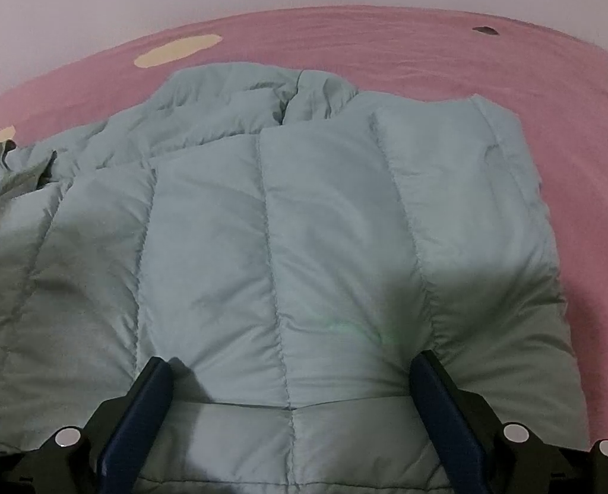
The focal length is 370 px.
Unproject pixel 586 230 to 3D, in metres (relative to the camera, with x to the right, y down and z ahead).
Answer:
(0.142, -0.011, 0.143)

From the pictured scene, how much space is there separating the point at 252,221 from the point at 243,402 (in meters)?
0.070

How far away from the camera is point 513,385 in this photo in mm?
92

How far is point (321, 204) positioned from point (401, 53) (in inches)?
9.88

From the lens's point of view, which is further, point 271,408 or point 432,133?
point 432,133

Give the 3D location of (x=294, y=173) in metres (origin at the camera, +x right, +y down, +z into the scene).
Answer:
(-0.004, -0.031, 0.154)

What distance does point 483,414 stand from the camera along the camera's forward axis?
7.3cm

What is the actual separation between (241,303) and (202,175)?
0.242 ft

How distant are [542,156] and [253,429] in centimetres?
21.5

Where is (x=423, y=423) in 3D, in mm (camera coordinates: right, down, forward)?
(34, 49, 90)

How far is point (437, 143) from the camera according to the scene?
15.1cm

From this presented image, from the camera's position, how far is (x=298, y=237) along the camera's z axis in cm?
13.4

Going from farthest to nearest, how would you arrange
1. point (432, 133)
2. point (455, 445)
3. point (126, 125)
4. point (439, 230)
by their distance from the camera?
1. point (126, 125)
2. point (432, 133)
3. point (439, 230)
4. point (455, 445)

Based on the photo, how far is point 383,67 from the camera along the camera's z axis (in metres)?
0.280

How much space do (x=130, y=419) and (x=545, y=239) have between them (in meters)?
0.148

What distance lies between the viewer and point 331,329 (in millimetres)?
112

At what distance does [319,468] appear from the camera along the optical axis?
81 millimetres

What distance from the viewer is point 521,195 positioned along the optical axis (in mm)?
129

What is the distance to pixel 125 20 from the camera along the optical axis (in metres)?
0.469

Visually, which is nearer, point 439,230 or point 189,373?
point 189,373

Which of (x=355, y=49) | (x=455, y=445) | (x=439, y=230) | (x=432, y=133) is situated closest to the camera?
(x=455, y=445)

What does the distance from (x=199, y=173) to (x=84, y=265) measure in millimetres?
68

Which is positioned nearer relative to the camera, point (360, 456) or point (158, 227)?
point (360, 456)
